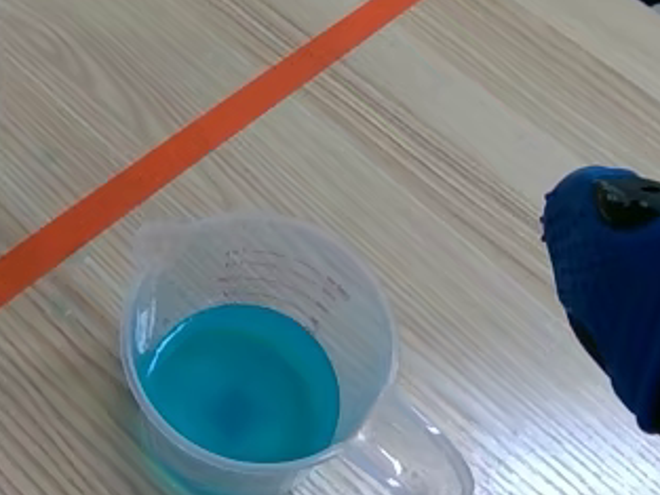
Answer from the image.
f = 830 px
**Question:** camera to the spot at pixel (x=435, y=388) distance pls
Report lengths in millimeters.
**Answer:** roughly 382 millimeters

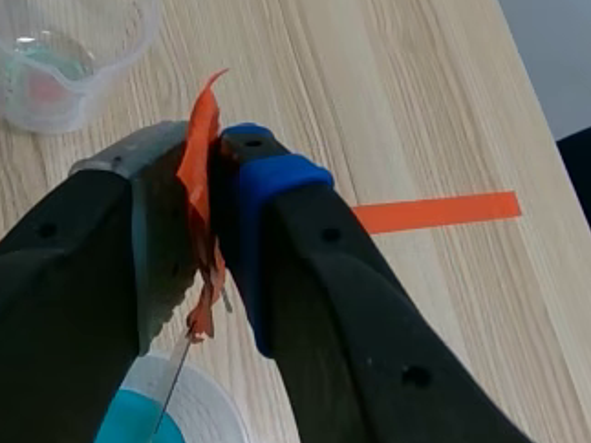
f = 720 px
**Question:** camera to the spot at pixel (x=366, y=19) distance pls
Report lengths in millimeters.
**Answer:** roughly 545 millimeters

